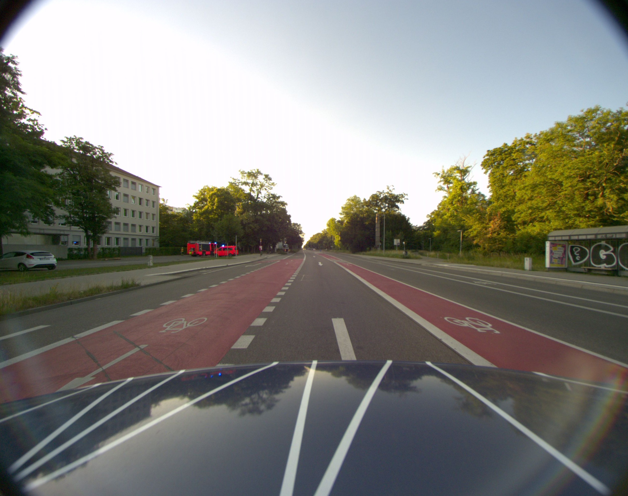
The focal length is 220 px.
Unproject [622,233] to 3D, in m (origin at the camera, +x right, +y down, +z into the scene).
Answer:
(16.75, -0.94, 12.04)

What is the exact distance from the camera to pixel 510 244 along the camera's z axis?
2601 cm

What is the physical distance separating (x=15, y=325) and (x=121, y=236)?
5420 cm

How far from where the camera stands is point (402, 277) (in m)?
12.9

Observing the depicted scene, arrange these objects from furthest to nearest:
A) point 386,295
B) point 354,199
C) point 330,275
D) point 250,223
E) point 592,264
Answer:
point 354,199 > point 250,223 > point 592,264 > point 330,275 > point 386,295

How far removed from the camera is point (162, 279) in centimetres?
1239

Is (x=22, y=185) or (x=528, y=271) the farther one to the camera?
(x=528, y=271)

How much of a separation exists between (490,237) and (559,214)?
7.02m

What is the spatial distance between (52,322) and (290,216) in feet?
171

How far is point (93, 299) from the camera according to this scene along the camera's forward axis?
752cm

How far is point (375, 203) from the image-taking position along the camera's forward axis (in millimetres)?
70076

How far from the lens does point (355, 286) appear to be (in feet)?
31.2

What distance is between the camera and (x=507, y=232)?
27288 mm

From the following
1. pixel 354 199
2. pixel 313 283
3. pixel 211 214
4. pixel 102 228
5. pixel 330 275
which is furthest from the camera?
pixel 354 199

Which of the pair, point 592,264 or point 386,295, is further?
point 592,264

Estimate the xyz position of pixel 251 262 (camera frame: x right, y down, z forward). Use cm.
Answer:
(-777, 142, 2702)

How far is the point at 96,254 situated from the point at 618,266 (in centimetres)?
5208

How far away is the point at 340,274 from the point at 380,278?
2602mm

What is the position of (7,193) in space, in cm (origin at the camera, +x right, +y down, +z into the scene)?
(-1908, -356, 1369)

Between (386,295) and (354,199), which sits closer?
(386,295)

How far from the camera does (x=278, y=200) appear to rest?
58.6 meters

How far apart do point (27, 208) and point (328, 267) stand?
20.8 metres

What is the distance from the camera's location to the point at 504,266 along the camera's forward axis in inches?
758
